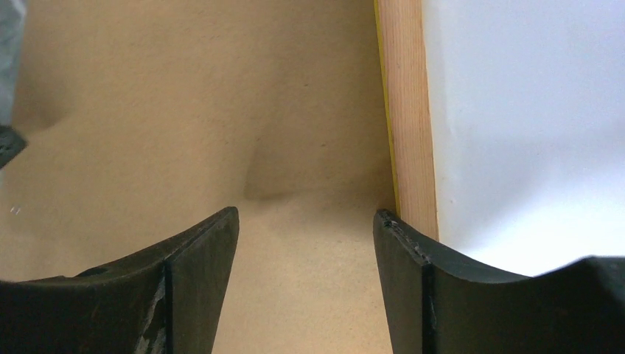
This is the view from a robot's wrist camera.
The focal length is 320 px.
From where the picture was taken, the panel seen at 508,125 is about 13.2cm away.
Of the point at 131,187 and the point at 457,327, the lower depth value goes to the point at 457,327.
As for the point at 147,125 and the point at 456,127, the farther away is the point at 147,125.
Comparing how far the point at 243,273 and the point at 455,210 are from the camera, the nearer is the point at 455,210.
